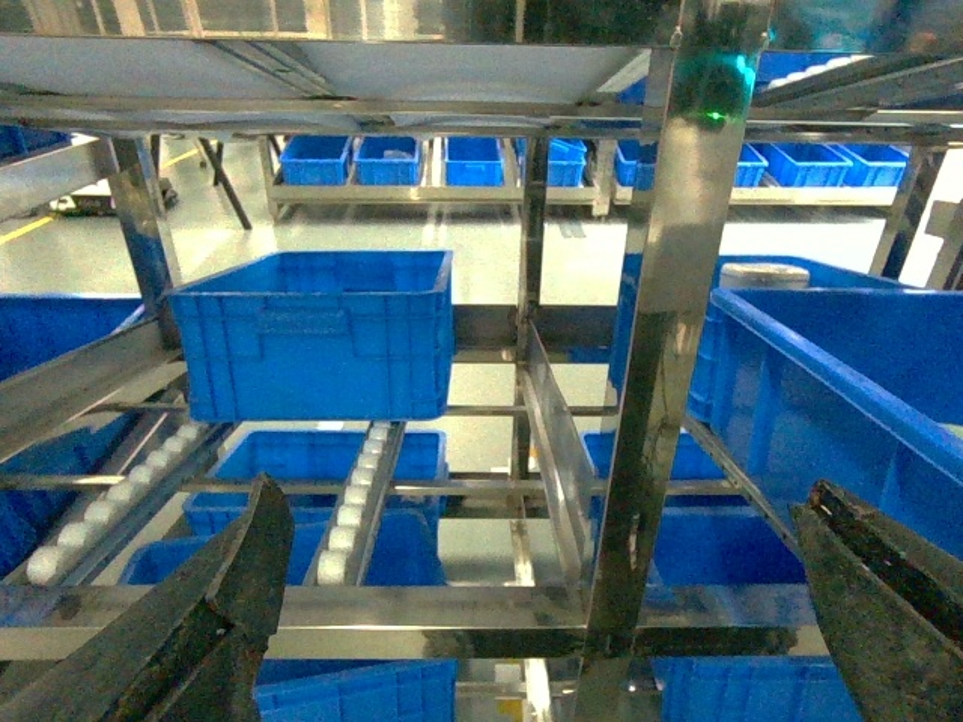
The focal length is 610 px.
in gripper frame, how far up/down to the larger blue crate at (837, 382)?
Down by 157 mm.

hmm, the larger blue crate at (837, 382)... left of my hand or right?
Right.

